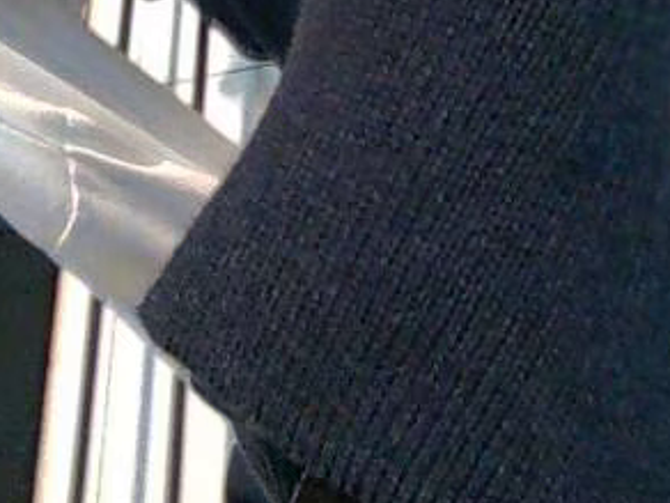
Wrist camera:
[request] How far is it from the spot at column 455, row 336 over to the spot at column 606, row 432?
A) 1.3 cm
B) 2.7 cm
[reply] A
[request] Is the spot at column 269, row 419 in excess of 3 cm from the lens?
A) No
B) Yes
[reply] B
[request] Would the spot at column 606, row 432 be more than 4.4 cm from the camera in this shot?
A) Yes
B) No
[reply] A
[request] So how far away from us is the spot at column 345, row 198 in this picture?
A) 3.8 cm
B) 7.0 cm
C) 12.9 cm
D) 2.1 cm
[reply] B
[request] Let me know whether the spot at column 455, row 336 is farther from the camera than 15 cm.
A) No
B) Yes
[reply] A
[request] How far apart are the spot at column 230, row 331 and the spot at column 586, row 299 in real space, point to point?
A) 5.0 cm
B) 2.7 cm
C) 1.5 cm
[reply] B
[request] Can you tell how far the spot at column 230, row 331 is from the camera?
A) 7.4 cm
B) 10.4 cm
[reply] A
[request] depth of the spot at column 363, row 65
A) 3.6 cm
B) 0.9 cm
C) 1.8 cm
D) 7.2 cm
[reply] D
